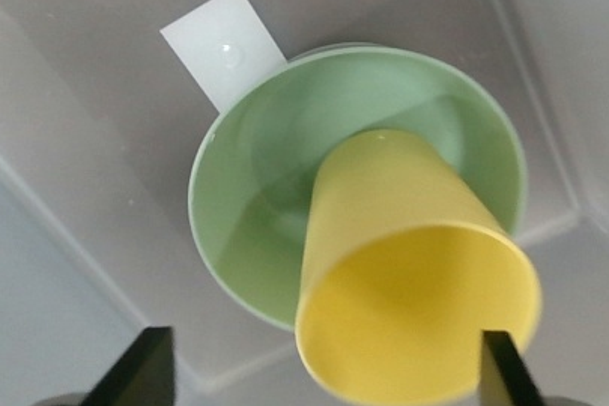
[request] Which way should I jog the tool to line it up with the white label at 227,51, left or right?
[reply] left
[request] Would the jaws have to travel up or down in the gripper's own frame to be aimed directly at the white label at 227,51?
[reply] up
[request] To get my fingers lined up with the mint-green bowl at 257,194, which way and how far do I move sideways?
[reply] 36 mm left
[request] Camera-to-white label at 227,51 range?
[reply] 228 mm
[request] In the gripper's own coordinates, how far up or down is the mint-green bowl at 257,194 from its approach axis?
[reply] 25 mm up
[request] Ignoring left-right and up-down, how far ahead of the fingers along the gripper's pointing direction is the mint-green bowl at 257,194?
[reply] 89 mm
